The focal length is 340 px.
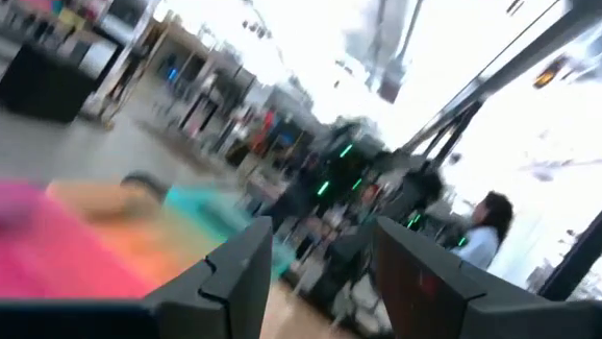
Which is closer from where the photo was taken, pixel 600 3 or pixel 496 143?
pixel 600 3

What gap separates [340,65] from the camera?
4.572 meters

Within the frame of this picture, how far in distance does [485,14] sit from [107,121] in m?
3.898

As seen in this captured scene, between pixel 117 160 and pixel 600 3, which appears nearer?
pixel 600 3

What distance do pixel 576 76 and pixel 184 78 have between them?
423.4 centimetres

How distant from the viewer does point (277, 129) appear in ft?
15.398

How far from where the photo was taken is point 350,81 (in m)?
4.560

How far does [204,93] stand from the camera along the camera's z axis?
466.5cm

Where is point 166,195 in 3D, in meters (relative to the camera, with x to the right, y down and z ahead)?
(-0.252, 0.049, 0.626)

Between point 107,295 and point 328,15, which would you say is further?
point 328,15

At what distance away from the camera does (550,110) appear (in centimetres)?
287.9

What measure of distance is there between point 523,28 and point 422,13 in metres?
0.921

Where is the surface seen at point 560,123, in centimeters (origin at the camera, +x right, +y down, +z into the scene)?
(224.1, -39.5, 291.4)

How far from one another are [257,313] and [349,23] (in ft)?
14.468

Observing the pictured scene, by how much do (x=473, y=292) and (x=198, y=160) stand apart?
4751mm

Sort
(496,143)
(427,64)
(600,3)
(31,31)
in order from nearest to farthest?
(600,3) → (31,31) → (496,143) → (427,64)

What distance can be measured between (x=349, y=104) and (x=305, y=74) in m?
0.724

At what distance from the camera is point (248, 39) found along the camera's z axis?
454.5 cm

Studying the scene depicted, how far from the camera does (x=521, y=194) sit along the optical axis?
351.1 cm

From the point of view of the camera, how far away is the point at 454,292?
0.205ft

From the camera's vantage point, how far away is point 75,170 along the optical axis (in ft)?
8.096

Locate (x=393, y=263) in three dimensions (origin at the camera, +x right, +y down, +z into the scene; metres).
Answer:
(0.024, 0.024, 0.087)

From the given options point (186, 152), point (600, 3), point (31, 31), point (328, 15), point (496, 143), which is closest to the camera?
point (600, 3)
